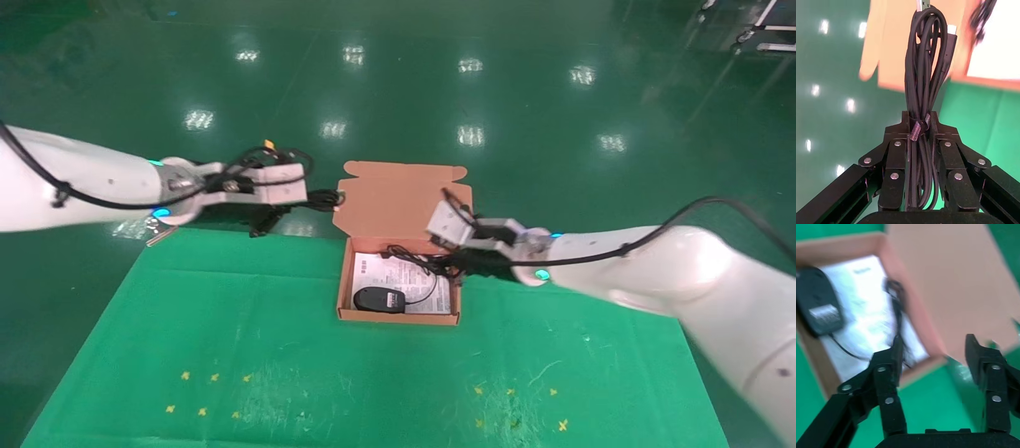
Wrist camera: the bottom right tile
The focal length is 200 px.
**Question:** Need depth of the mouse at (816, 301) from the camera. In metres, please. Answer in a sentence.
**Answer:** From where the picture was taken, the mouse at (816, 301) is about 0.292m away.

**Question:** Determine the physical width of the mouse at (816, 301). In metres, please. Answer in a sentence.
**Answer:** The width across the mouse at (816, 301) works out to 0.055m.

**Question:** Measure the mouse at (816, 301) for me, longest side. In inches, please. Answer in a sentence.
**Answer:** The estimated length of the mouse at (816, 301) is 4.1in.

